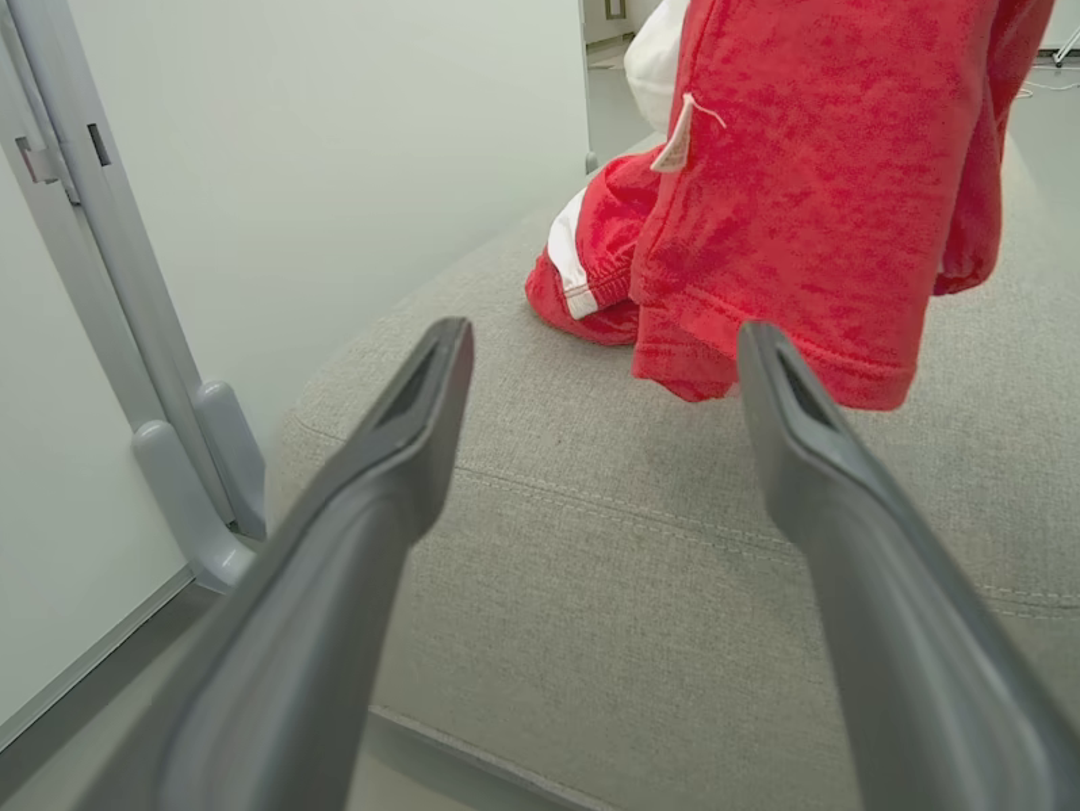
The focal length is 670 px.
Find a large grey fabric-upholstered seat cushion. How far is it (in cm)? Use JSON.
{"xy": [605, 653], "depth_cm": 32.9}
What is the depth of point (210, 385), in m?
0.65
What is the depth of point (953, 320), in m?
0.41
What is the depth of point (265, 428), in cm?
72.0
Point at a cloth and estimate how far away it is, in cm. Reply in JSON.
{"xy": [804, 215], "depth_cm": 20.7}
